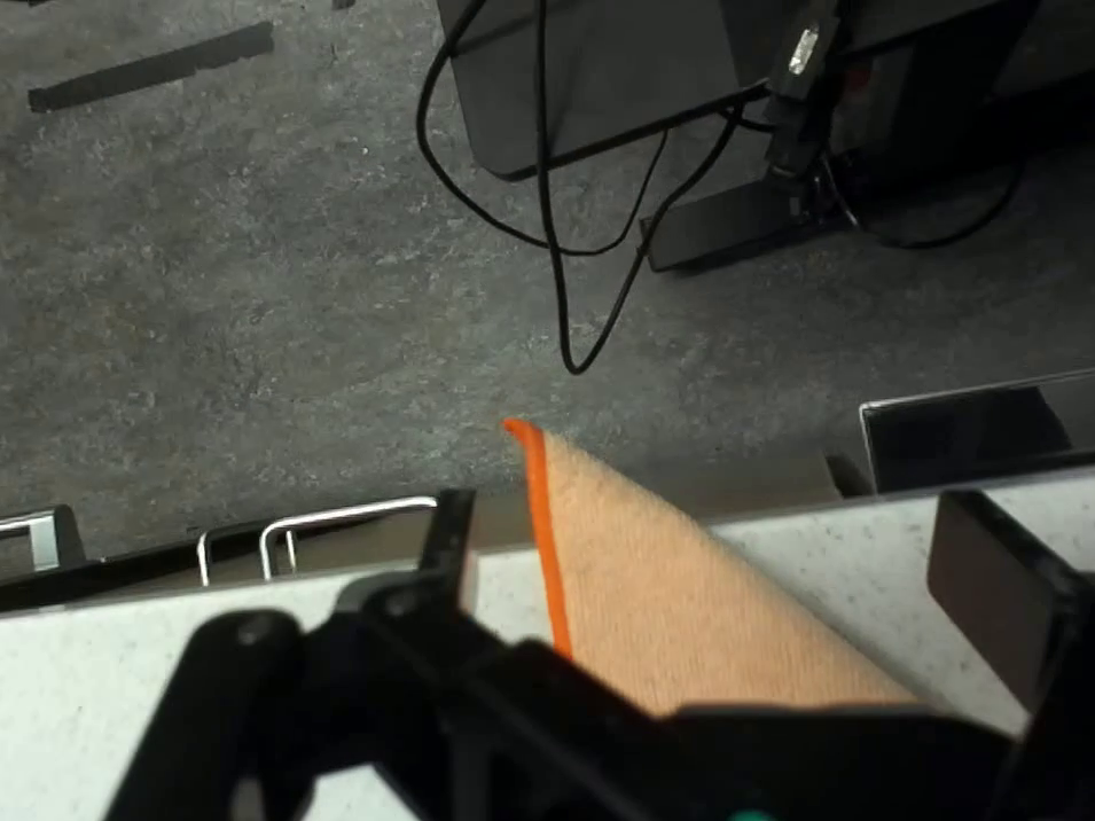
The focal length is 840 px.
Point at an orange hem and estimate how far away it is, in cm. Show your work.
Pixel: (539, 502)
Opposite edges: (521, 420), (569, 634)
Apparent span = sqrt((569 - 521)**2 + (634 - 420)**2) = 219 px
Actual span ~ 6.7 cm
Depth = focal length * actual span / apparent span = 840 * 6.7 / 219 = 25.7 cm
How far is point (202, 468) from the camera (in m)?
1.437
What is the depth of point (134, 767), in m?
0.086
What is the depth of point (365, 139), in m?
1.342
